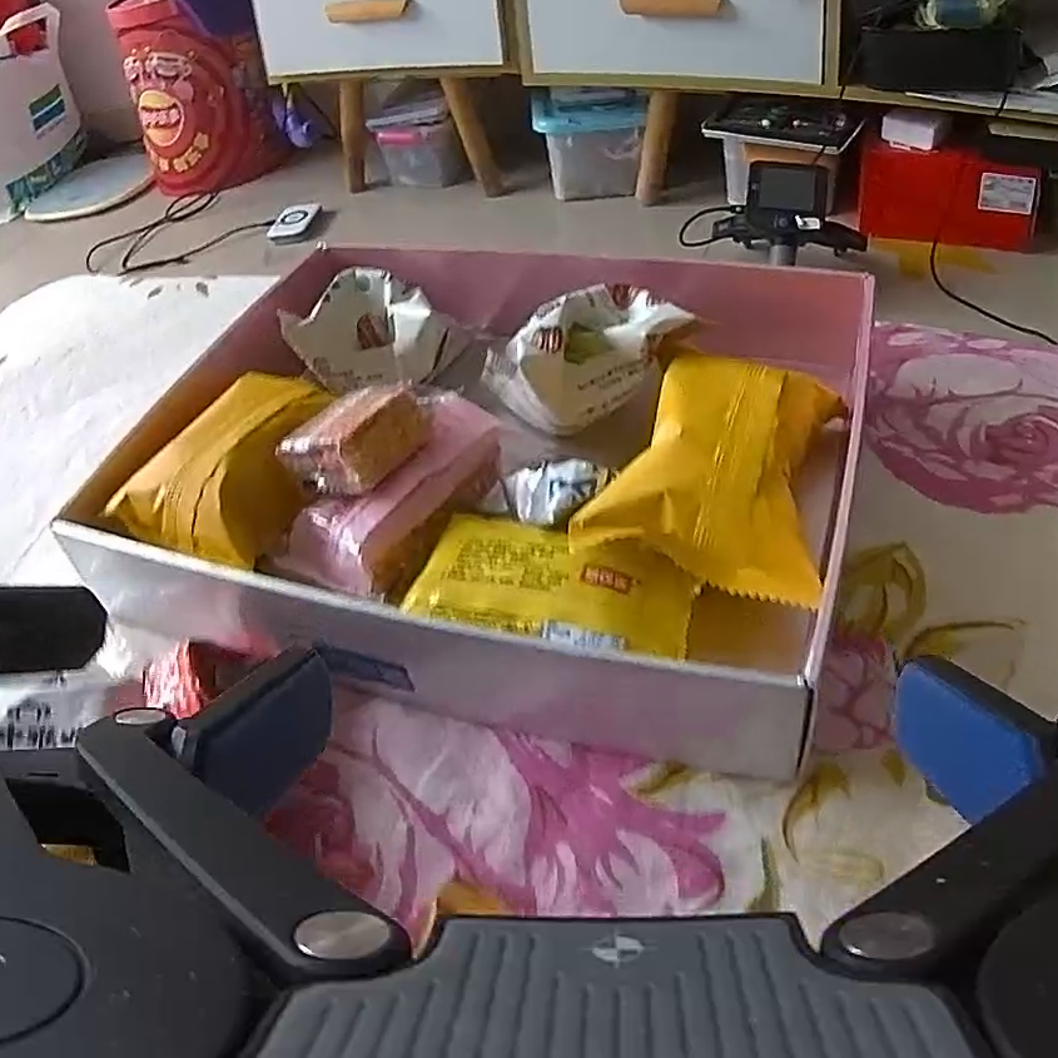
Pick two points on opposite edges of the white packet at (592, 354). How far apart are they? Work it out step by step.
Real size ≈ 4.4 cm
Edge pixels: (547, 303), (630, 397)
Apparent size = √((630 − 547)² + (397 − 303)²) = 125 px
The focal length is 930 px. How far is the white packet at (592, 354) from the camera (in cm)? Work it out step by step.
Distance from the camera = focal length × real size / apparent size = 930 × 4.4 / 125 = 32.7 cm
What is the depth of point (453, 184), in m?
1.315
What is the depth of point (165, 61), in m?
1.249
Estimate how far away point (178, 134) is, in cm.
132.9
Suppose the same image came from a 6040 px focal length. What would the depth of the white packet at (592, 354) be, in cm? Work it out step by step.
Distance from the camera = focal length × real size / apparent size = 6040 × 4.4 / 125 = 212.6 cm
